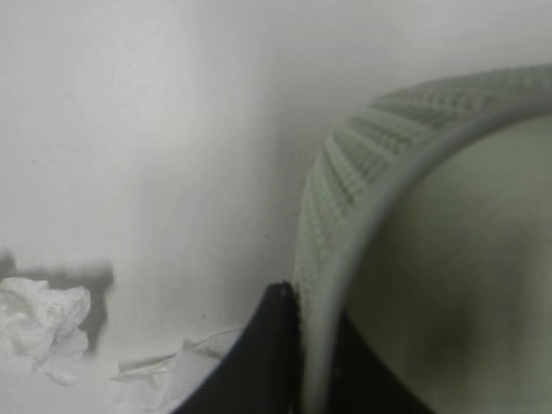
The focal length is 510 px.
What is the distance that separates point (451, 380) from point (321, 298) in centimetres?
9.9

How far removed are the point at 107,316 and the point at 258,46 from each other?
5.26 inches

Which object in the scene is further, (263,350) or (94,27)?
(94,27)

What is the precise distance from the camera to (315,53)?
209mm

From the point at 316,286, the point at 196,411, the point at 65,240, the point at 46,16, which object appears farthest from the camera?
the point at 65,240

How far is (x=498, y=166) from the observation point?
0.162 metres

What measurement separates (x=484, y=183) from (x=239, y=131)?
100 millimetres

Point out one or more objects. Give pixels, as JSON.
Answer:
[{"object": "wall", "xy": [369, 153]}]

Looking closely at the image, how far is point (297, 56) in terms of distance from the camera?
20.8 cm

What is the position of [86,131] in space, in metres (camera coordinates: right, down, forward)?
(-0.076, -0.031, 0.208)

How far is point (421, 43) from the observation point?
211 mm

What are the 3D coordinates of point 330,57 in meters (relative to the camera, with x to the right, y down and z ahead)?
(0.023, -0.062, 0.209)

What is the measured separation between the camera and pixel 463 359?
18.3 centimetres

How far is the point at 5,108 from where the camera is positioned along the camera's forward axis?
0.667ft

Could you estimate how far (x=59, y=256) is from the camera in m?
0.220

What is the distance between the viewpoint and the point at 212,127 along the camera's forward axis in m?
0.213

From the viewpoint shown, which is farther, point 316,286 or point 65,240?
point 65,240

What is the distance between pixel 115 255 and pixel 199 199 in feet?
0.142
